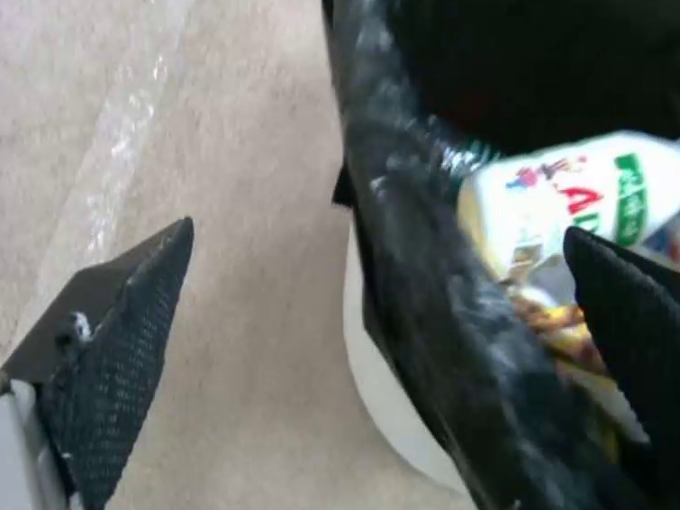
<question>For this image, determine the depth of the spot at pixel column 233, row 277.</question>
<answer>Estimated at 36.7 cm.</answer>
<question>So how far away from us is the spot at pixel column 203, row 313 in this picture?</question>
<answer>35.8 cm from the camera.</answer>
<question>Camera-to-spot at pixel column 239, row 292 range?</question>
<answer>Roughly 36.5 cm.</answer>
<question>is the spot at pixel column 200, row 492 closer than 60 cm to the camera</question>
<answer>yes</answer>
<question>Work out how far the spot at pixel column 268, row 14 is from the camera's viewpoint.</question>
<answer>Its depth is about 43.5 cm.</answer>
